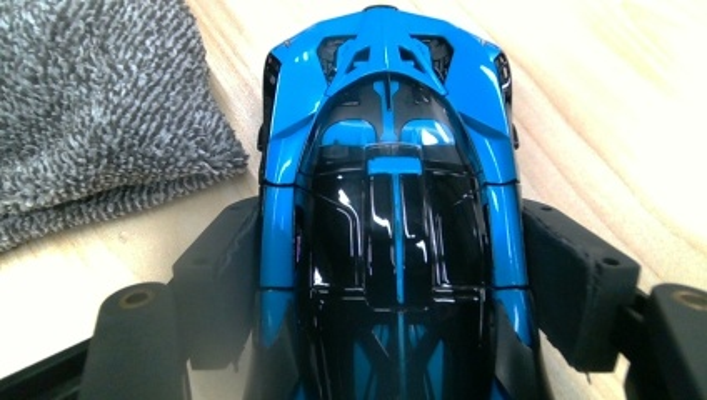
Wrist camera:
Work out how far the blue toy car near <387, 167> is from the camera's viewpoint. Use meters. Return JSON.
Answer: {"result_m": 0.077}
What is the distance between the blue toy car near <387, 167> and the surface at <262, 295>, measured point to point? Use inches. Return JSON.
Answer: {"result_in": 1.5}
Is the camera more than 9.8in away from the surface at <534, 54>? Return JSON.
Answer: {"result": false}
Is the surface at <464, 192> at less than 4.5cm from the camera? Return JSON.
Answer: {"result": false}
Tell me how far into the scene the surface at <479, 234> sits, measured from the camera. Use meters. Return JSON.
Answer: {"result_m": 0.076}
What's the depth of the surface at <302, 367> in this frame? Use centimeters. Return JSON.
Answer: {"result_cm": 7.0}
